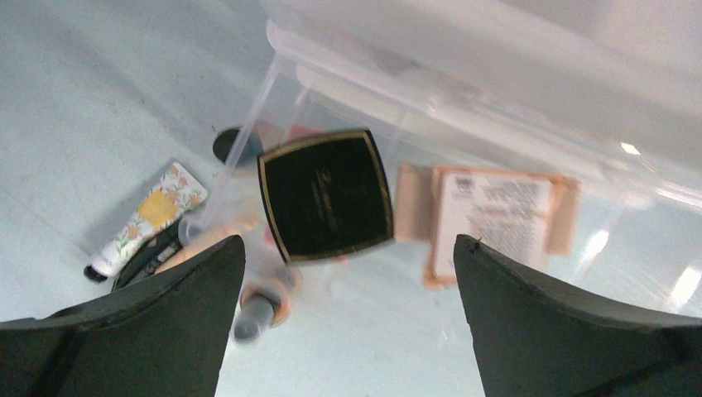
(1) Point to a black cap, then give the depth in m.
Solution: <223, 145>, 0.200 m
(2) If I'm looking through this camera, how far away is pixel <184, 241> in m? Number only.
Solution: 0.293
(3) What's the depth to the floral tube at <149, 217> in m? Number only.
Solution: 0.280
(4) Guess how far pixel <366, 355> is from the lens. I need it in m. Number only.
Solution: 0.306
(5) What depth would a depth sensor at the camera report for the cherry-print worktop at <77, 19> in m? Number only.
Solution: no cherry-print worktop in view
